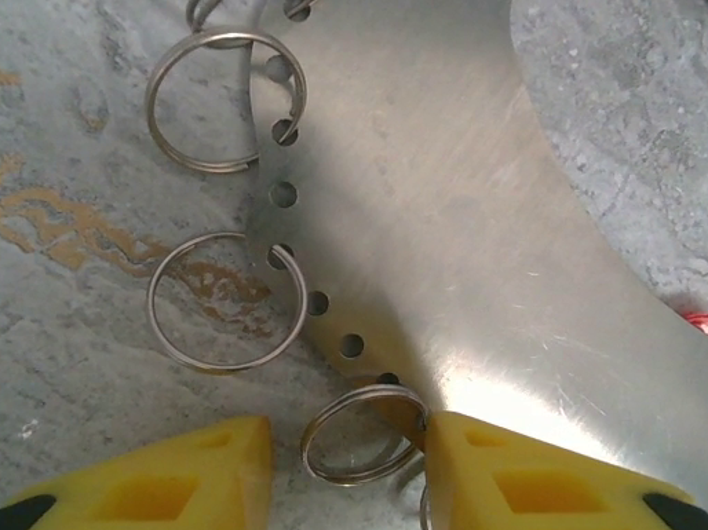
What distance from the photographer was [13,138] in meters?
0.075

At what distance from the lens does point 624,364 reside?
0.112 m

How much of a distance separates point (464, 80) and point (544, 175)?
0.076ft

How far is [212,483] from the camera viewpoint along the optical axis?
69 mm

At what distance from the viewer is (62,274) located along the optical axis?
0.265 ft

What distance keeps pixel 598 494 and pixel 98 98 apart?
0.279ft

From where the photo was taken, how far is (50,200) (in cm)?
7.8

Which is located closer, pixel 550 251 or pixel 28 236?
pixel 28 236

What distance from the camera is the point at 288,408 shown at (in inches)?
3.71

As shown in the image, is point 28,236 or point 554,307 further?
point 554,307

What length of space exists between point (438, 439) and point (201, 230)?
0.158 feet

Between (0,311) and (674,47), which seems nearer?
(0,311)

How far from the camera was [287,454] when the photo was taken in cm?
9.6

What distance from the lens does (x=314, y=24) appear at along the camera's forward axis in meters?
0.083

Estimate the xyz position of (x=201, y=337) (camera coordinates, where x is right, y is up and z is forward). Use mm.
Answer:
(-25, -12, 88)

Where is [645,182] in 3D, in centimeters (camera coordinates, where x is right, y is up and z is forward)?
(5.7, 1.6, 10.5)

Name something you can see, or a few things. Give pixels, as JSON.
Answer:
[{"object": "keyring", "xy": [302, 285]}]

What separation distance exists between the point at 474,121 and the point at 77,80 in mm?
63
